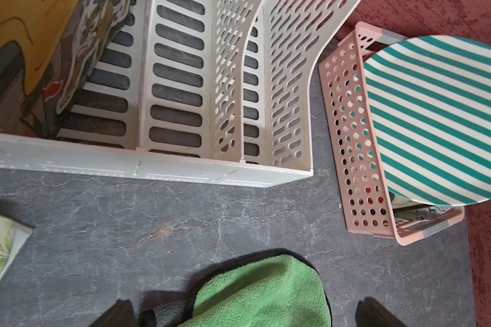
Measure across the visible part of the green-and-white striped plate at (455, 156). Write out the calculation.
True size ≈ 24.1 cm
Opposite edges: (447, 36), (469, 204)
Apparent size = √((469 − 447)² + (204 − 36)²) = 169 px
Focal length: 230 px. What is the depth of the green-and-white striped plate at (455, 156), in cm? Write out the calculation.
Depth = focal length × true size / apparent size = 230 × 24.1 / 169 = 32.8 cm
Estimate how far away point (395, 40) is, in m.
0.371
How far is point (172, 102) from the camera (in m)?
0.266
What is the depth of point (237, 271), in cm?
27.1
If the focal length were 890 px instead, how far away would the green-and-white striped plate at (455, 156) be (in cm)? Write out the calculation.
Depth = focal length × true size / apparent size = 890 × 24.1 / 169 = 126.9 cm
